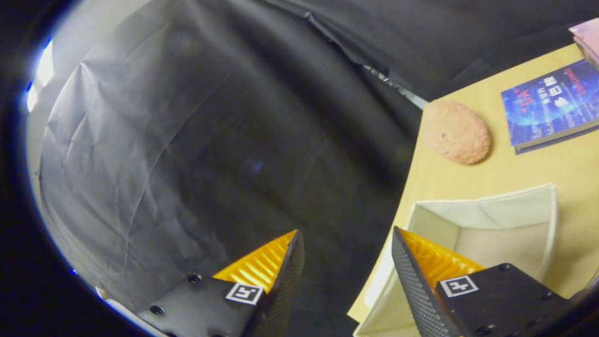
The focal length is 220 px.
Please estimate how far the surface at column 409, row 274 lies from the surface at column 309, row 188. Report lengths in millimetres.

468

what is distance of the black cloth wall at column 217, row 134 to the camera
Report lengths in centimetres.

50.7

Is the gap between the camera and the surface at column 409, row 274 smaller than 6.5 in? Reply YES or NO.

YES.

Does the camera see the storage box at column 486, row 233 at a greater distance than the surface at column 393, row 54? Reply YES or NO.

NO.

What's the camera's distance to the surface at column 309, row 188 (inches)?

21.8

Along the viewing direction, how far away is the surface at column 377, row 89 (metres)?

0.663

